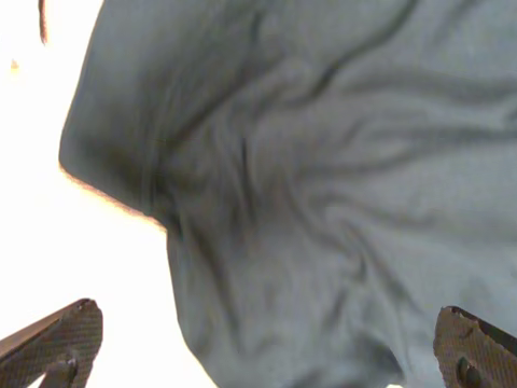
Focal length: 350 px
<question>Determine if the end effector, advanced 10 in along its pointing direction, would still be short of the T-shirt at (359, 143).</question>
<answer>no</answer>
<question>Tell me whether the T-shirt is left or right of the end effector.</question>
<answer>right</answer>
